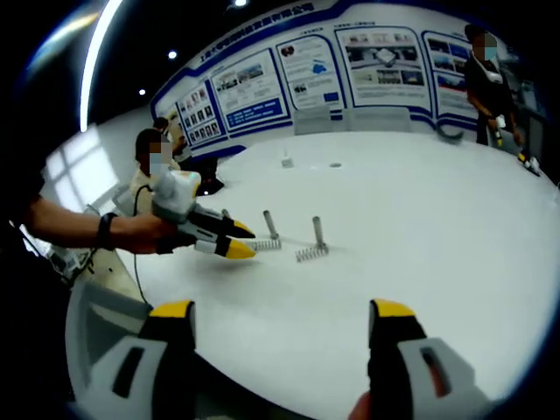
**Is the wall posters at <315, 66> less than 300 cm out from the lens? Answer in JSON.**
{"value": true}

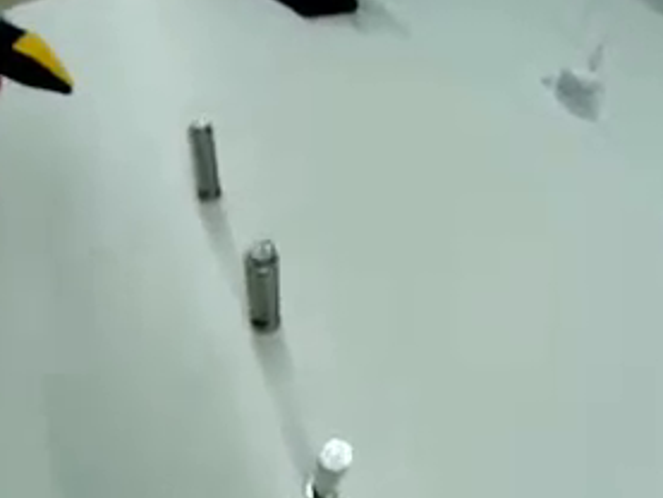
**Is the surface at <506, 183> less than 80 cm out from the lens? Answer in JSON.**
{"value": true}

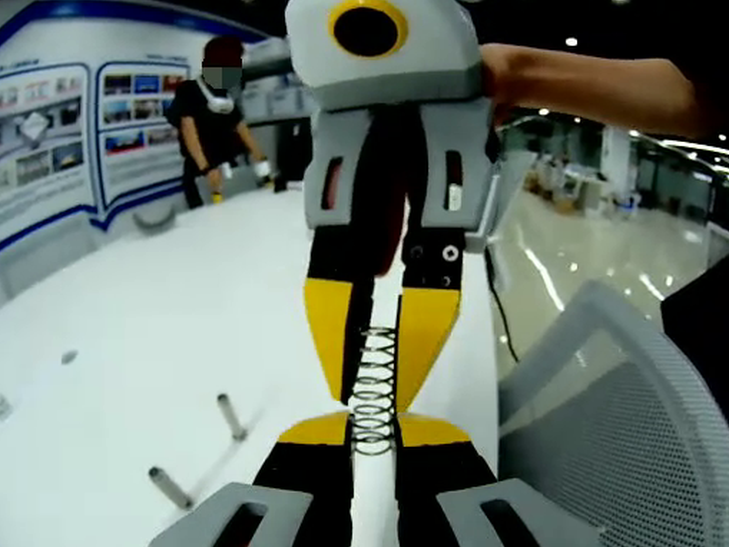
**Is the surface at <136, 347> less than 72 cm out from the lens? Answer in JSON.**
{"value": true}

